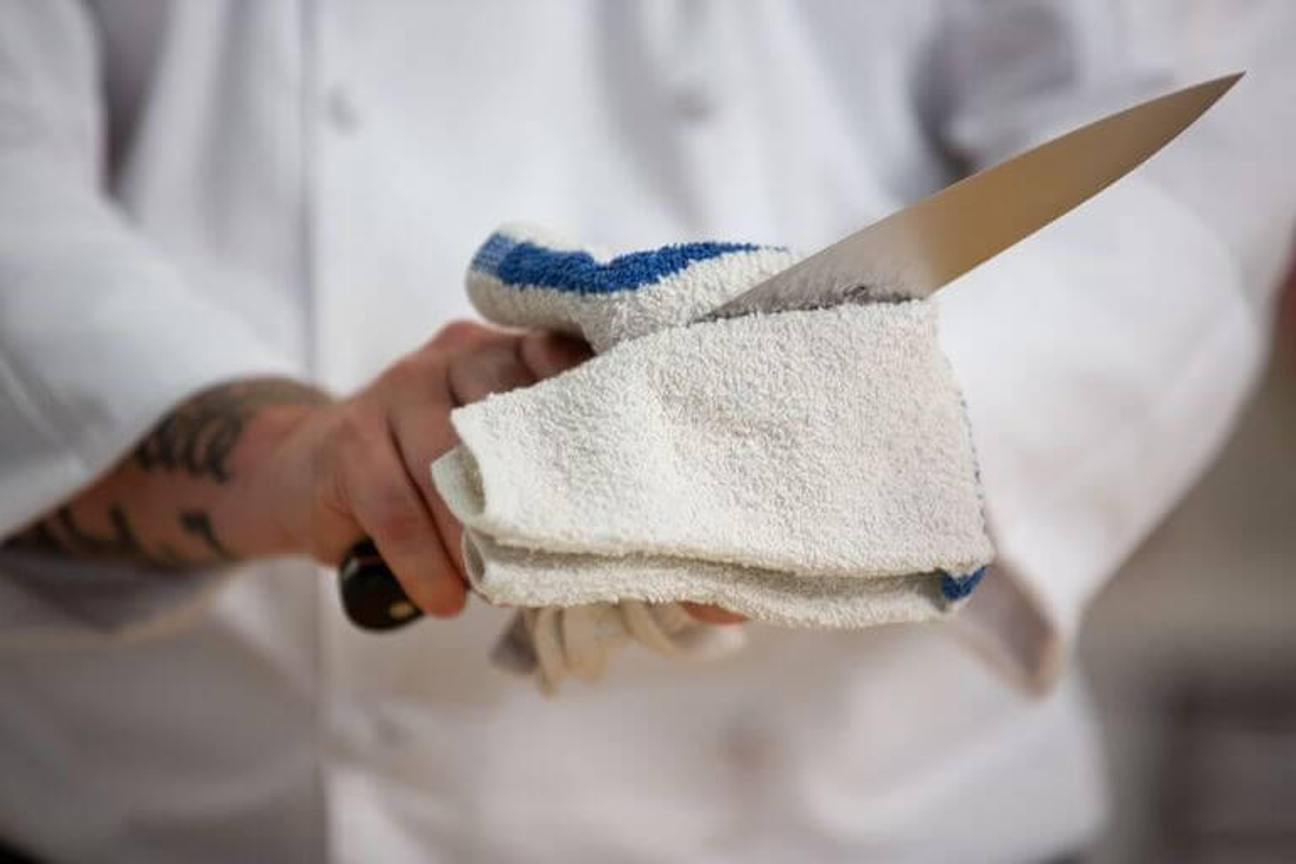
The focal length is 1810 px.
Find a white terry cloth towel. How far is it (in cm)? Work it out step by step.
Position in the image: (706, 459)
Opposite edges: (458, 429), (979, 485)
Span in pixels = sqrt((979 - 458)**2 + (485 - 429)**2) = 524 px
Actual span ~ 16.5 cm
Depth = focal length * actual span / span in pixels = 1810 * 16.5 / 524 = 57.0 cm
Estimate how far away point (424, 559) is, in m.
0.64
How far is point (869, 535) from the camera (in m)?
0.57
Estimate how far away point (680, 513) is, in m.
0.55
